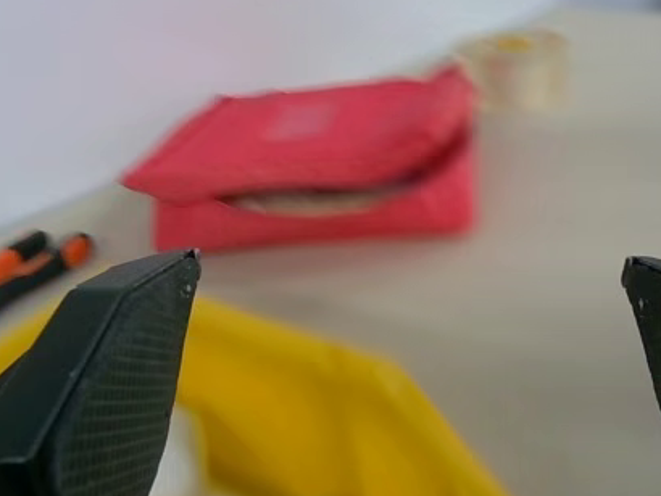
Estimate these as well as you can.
Q1. I'd like the distance from the camera to the point at <133, 298>.
A1. It's roughly 77 mm from the lens.

Q2. Kindly provide the distance between the point at <389, 377> and the point at <133, 298>.
A2. Estimated: 124 mm.

Q3. Estimate the camera's range to the point at <358, 179>.
A3. The camera is 405 mm from the point at <358, 179>.

Q4. Of the two, the point at <232, 221> and the point at <389, 377>, which one is farther back?
A4. The point at <232, 221> is farther.

Q5. Need depth of the point at <37, 281> from the camera.
A5. I'd say 477 mm.

Q6. How far does the point at <94, 258> lie from the point of view of this shot?
A6. Looks like 507 mm.

Q7. Between the point at <210, 240> and the point at <94, 258>, what's the distance?
A7. I get 109 mm.

Q8. How far off is the point at <358, 179> from the point at <232, 221>?
A8. Close to 99 mm.

